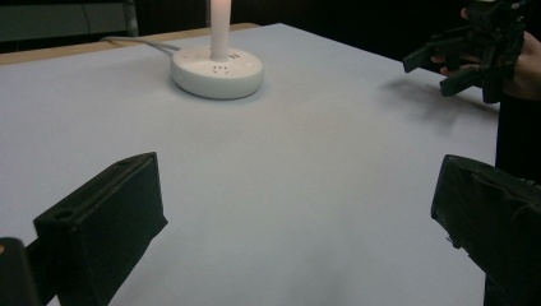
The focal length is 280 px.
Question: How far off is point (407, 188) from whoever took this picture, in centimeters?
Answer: 24.8 centimeters

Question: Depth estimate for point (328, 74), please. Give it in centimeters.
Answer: 45.5 centimeters

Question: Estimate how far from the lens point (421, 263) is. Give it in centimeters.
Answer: 18.5 centimeters

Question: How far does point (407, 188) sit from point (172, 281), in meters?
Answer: 0.206 meters

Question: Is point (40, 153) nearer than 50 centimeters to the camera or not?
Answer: yes

